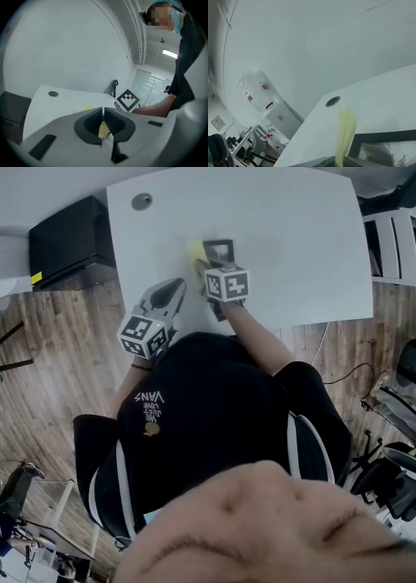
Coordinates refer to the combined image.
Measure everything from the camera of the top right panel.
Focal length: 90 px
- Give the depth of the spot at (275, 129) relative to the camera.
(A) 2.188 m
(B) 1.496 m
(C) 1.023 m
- C
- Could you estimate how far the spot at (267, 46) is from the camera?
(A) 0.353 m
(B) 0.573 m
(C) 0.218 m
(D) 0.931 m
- D
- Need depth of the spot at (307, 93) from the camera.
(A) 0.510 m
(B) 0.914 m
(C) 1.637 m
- B
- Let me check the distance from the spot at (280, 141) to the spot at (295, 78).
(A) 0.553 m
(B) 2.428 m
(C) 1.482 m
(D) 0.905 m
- D
